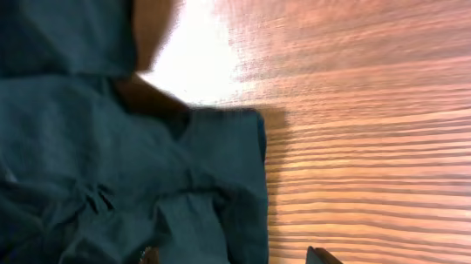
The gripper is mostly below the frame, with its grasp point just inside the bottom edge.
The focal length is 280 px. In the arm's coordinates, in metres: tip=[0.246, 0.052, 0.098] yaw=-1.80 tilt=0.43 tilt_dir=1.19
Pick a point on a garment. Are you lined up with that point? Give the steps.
Garment: at (98, 182)
Going straight down, the gripper lands at: (308, 154)
Gap right in the picture: about -0.191 m
Gap up in the picture: about -0.053 m
Picture right, in the arm's axes = (cos(yaw), sin(yaw)) = (cos(-1.80), sin(-1.80)) = (-0.227, -0.974)
Picture up, in the arm's axes = (-sin(yaw), cos(yaw)) = (0.974, -0.227)
Move = gap right * picture right + gap up * picture up = -0.191 * (-0.227, -0.974) + (-0.053) * (0.974, -0.227) = (-0.008, 0.198) m
Goal = tip + move = (0.246, 0.052) + (-0.008, 0.198) = (0.238, 0.250) m
Distance to move = sqrt((-0.008)^2 + 0.198^2) = 0.198 m
Lined up (within 0.02 m)? 0.198 >= 0.02, so no
